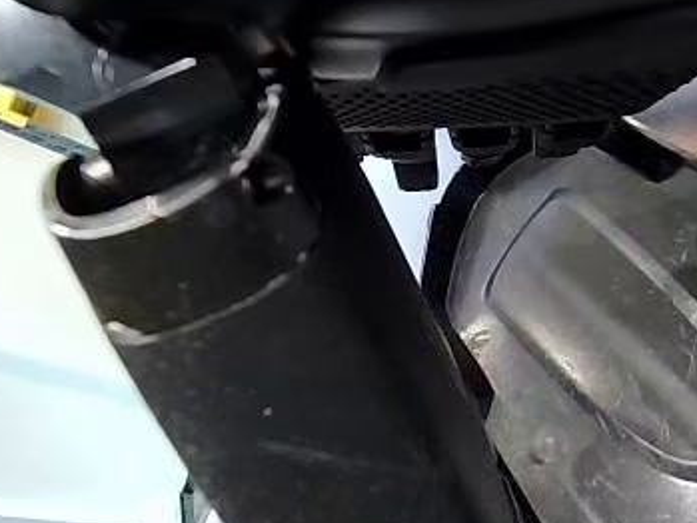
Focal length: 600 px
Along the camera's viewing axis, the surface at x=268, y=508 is seventy millimetres out.
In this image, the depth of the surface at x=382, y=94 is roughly sixty-nine millimetres.
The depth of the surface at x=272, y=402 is sixty-four millimetres.
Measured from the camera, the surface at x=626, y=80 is sixty-six millimetres away.
